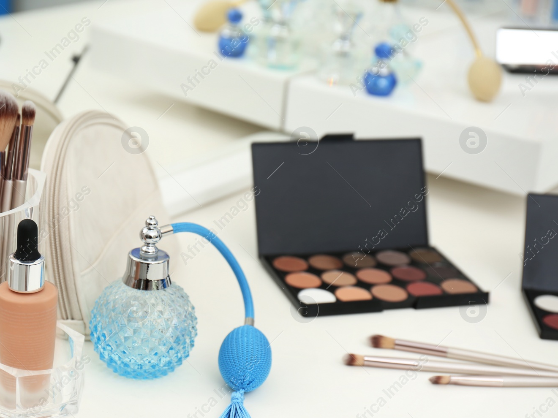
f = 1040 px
Question: Estimate how far pixel (321, 169) lies from the open black palette at (352, 227) in the physical scene.
Answer: 5.3 centimetres.

Question: I'm trying to figure out if pixel (119, 53) or the open black palette at (352, 227) is closer to the camera. Which?
Answer: The open black palette at (352, 227).

Question: From pixel (387, 58), how far is pixel (401, 41)?
Answer: 3.7 centimetres.

Question: between pixel (387, 58) and pixel (321, 169) which is further from camera
Answer: Pixel (387, 58).

Question: Would you say pixel (401, 41) lies more than 140 centimetres from where the camera is?
Answer: Nope.

